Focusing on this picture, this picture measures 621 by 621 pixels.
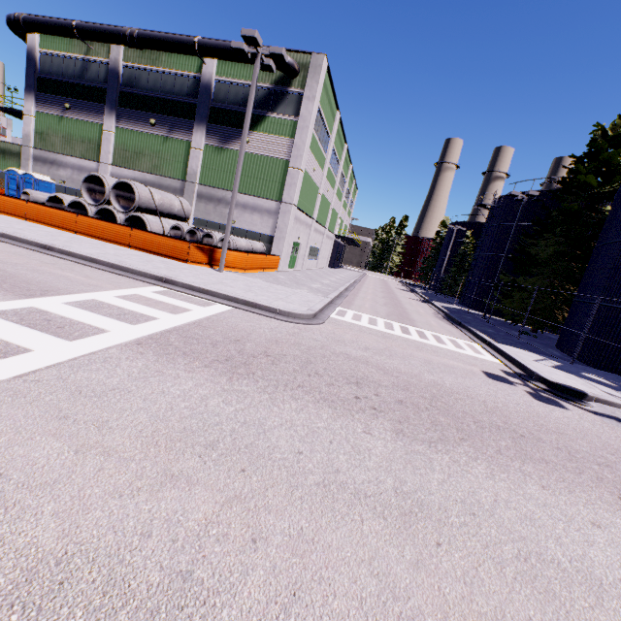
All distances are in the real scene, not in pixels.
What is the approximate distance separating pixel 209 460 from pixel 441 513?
2.56 m

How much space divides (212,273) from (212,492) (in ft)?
41.1

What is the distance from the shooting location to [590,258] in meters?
18.5

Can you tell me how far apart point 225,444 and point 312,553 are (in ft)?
4.99

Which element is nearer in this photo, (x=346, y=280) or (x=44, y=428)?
(x=44, y=428)

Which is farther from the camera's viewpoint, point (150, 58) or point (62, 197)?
point (150, 58)

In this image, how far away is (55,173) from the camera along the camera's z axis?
26.9m

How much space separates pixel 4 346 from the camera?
4566 mm

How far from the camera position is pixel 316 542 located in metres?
2.68

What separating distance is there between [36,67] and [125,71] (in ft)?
27.3

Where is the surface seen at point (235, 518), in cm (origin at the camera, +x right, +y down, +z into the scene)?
(-66, 183, 272)

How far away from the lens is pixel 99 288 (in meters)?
8.63

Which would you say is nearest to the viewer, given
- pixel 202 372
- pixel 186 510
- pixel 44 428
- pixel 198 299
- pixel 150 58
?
pixel 186 510

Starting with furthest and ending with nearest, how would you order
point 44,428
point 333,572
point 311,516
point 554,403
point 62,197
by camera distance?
point 62,197
point 554,403
point 44,428
point 311,516
point 333,572

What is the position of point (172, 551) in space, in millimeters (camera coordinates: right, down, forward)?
(-1038, 1811, 2332)

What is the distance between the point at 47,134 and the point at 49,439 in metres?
34.8

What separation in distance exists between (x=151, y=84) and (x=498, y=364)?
99.2 ft

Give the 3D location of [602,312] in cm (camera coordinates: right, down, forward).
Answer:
(1382, 11, 1472)

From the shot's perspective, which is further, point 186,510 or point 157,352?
point 157,352

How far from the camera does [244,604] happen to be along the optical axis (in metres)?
2.11

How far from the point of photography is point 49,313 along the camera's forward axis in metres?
6.13

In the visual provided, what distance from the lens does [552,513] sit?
379 cm

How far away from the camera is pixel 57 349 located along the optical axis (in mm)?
4844
